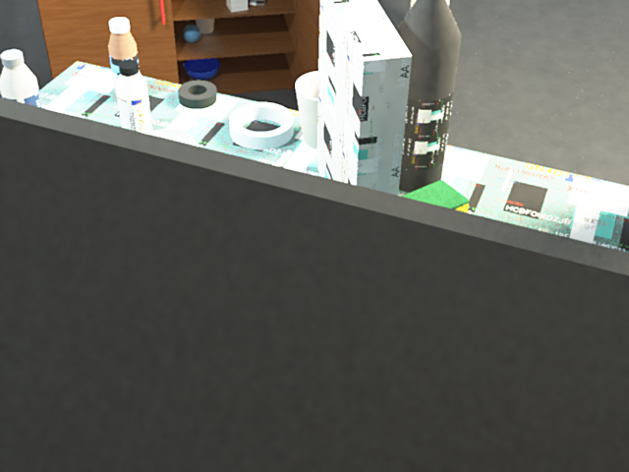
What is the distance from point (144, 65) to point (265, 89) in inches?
15.63

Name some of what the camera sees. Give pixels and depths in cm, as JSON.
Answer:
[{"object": "box", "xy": [361, 95], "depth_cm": 100.7}, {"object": "bottle", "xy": [133, 97], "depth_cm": 132.3}]

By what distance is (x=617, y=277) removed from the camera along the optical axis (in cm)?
47.7

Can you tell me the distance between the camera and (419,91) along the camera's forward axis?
1170 millimetres

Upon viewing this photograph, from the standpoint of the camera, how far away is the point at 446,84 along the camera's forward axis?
3.842ft

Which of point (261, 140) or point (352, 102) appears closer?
point (352, 102)

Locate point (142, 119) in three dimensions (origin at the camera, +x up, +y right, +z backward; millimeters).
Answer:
(181, -268, -1352)

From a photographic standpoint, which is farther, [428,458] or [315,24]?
[315,24]

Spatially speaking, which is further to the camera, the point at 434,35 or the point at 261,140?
the point at 261,140

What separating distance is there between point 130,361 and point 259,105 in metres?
0.78

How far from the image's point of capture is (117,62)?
1.41m

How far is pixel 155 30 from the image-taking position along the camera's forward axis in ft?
8.59

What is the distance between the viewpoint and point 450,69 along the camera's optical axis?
1160 mm

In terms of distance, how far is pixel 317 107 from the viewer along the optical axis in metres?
1.30

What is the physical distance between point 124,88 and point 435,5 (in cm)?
49.1

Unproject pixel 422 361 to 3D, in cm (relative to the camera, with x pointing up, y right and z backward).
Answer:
(-8.3, 7.1, -57.5)

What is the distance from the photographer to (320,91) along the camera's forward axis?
1228mm

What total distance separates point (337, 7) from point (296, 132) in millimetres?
342
